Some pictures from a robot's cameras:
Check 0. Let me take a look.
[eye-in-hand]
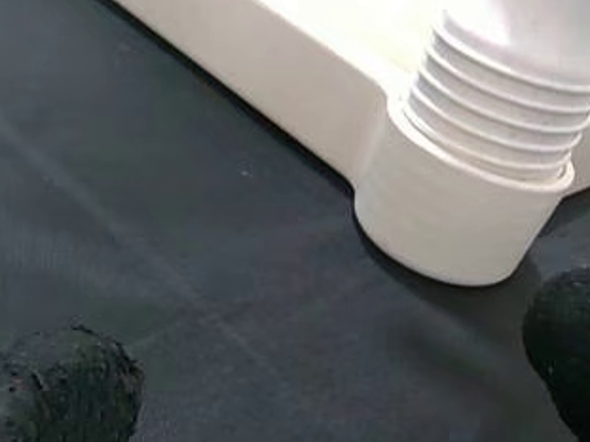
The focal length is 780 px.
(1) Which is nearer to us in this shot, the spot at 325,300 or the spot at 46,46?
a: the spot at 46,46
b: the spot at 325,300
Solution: b: the spot at 325,300
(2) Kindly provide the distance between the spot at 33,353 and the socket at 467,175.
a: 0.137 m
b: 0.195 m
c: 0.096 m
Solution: a: 0.137 m
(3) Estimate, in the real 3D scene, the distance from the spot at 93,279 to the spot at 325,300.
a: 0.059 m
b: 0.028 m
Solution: a: 0.059 m
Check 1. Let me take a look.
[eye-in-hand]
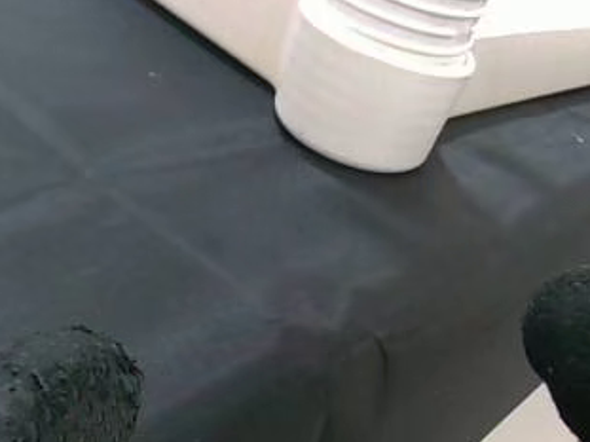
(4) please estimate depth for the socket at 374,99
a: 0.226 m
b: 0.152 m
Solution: a: 0.226 m
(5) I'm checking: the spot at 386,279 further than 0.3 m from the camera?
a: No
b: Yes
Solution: a: No
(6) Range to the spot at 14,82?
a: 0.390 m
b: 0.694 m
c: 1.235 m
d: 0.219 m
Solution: d: 0.219 m
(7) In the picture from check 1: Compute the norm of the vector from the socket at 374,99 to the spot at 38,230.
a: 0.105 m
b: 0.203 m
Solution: a: 0.105 m
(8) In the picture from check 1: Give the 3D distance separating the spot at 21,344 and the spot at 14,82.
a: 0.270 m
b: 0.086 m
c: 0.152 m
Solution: c: 0.152 m
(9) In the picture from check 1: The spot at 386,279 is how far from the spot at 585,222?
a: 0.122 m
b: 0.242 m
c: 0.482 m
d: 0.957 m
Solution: a: 0.122 m
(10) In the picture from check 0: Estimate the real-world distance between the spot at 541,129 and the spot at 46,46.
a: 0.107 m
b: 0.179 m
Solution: b: 0.179 m
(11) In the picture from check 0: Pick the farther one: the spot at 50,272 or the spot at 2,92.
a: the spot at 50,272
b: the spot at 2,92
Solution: b: the spot at 2,92
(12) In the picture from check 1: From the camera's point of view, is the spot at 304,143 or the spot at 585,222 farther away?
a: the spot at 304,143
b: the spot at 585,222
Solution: b: the spot at 585,222
